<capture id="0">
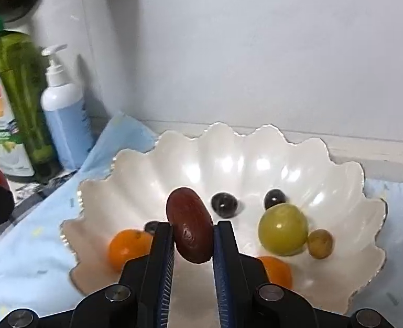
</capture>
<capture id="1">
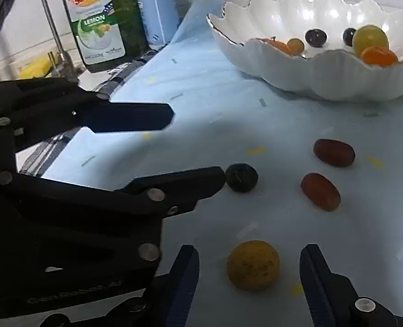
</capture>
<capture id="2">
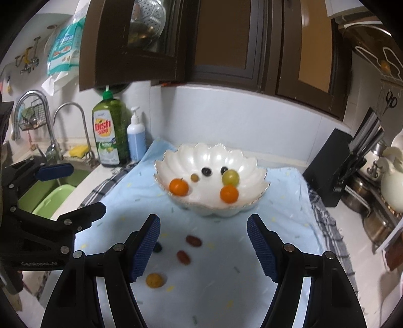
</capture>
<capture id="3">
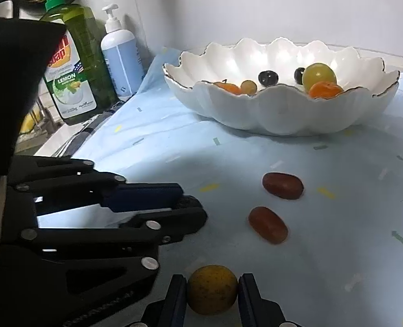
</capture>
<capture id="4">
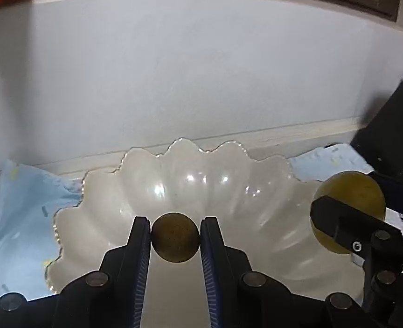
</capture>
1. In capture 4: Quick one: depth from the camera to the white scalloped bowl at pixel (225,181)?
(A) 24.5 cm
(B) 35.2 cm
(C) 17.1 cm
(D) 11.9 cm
B
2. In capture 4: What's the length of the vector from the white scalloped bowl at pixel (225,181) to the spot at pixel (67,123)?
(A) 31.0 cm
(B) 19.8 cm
B
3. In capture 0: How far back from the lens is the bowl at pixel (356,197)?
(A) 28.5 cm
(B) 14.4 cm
A
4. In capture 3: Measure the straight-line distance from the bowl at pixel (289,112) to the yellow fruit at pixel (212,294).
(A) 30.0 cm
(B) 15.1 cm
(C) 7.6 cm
B
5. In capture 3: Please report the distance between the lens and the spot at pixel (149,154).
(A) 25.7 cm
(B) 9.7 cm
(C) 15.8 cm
A
